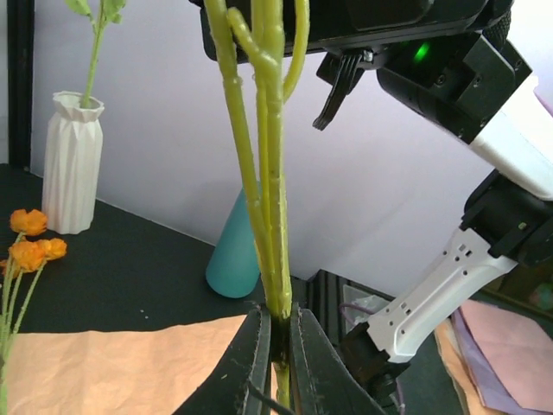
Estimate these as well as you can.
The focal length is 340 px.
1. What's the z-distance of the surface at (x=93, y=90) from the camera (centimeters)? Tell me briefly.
From the lens, the surface at (x=93, y=90) is about 66.8 centimeters away.
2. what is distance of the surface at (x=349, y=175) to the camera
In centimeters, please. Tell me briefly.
From the viewpoint of this photo, the surface at (x=349, y=175) is 70.7 centimeters away.
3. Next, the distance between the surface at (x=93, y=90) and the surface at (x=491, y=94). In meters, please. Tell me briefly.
The surface at (x=93, y=90) and the surface at (x=491, y=94) sit about 0.703 meters from each other.
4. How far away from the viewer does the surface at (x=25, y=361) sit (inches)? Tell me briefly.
Measured from the camera, the surface at (x=25, y=361) is 16.3 inches away.
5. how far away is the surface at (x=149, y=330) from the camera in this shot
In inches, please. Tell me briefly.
From the lens, the surface at (x=149, y=330) is about 20.2 inches away.
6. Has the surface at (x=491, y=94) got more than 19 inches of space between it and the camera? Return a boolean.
False
